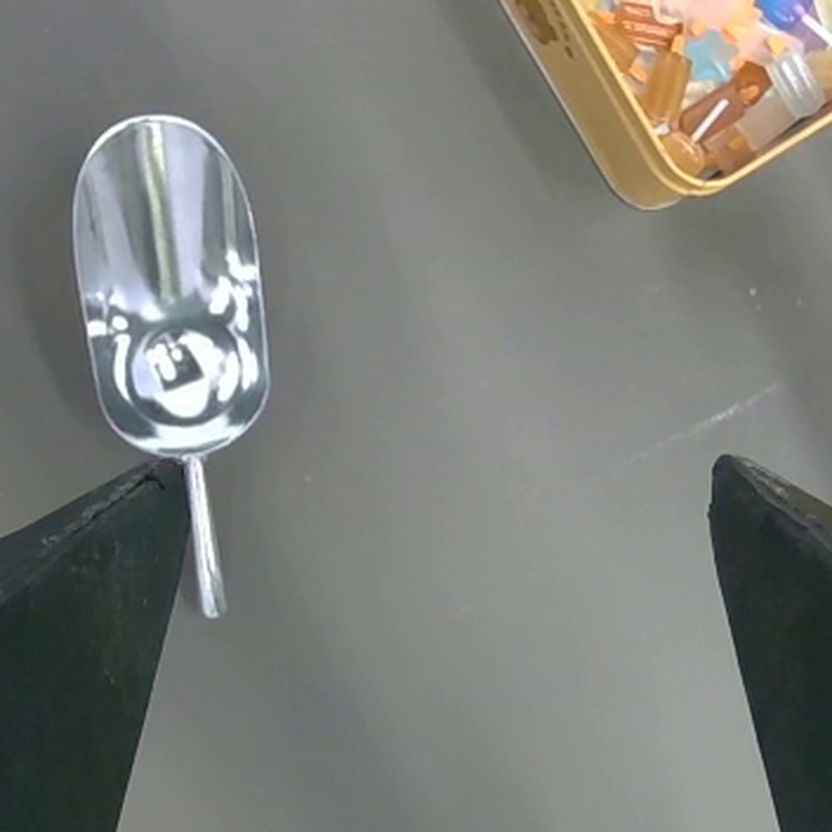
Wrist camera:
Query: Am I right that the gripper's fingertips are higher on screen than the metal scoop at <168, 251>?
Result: no
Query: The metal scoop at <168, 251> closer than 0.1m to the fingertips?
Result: no
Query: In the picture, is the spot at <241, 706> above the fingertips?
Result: no
